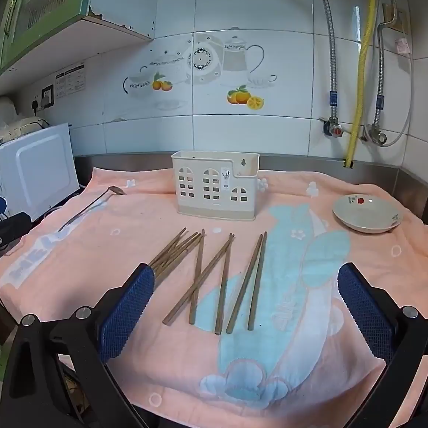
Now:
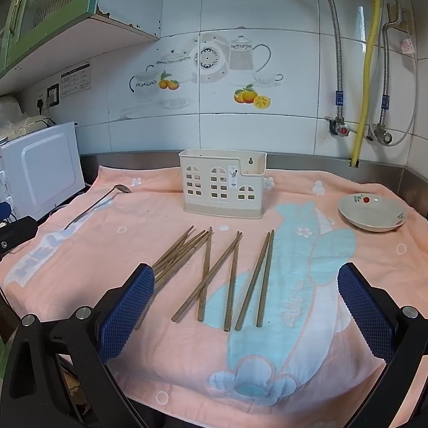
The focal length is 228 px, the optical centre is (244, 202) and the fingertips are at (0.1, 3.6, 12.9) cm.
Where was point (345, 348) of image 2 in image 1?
[338, 352]
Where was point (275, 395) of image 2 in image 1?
[267, 398]
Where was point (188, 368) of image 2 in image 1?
[180, 371]
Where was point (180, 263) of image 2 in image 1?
[172, 266]
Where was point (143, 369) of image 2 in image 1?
[136, 372]
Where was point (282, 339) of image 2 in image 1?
[274, 343]
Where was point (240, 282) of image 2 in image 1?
[231, 285]
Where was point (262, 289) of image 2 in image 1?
[254, 292]
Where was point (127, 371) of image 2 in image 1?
[120, 374]
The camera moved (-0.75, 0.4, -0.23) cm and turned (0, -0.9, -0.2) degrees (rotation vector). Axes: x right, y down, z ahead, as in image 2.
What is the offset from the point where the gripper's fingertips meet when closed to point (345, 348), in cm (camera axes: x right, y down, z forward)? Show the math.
In image 1: (338, 352)
Lens distortion: too large to triangulate
Depth by eye ~ 22.2 cm
Right of the camera ~ 12.8 cm
Down from the camera ~ 18.4 cm
From the fingertips = (right, down, depth) - fingertips = (12.8, 18.4, 22.2) - (0.1, 3.6, 12.9) = (12.7, 14.8, 9.3) cm
Would closing now pinch that exact spot? no
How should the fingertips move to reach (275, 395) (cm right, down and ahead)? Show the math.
In image 1: (267, 398)
Lens distortion: too large to triangulate
Depth by eye ~ 18.7 cm
Right of the camera ~ 3.6 cm
Down from the camera ~ 22.0 cm
From the fingertips = (right, down, depth) - fingertips = (3.6, 22.0, 18.7) - (0.1, 3.6, 12.9) = (3.5, 18.4, 5.8) cm
Would closing now pinch that exact spot? no
